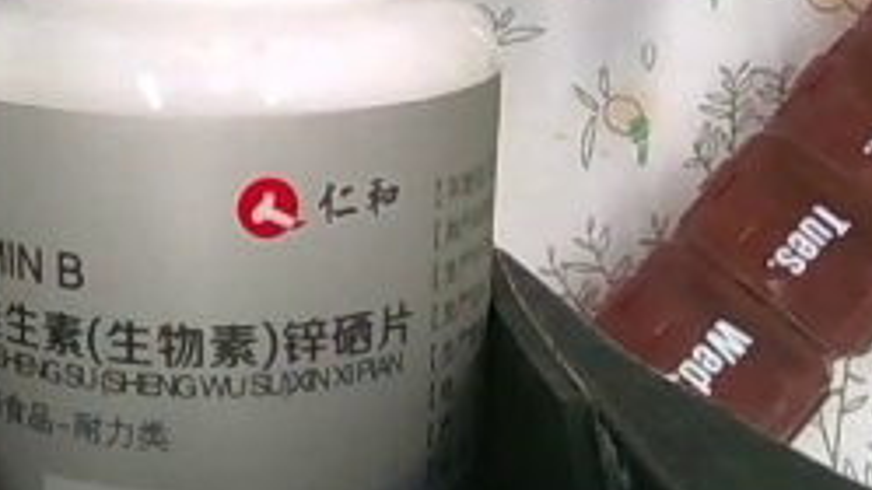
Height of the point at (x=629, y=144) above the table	0.0cm
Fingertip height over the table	13.3cm
